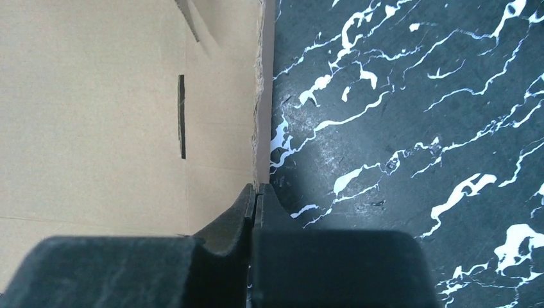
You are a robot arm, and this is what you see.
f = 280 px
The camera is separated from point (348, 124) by 8.1 inches.
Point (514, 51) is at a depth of 7.7 inches.
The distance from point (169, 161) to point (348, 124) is 5.6 inches.
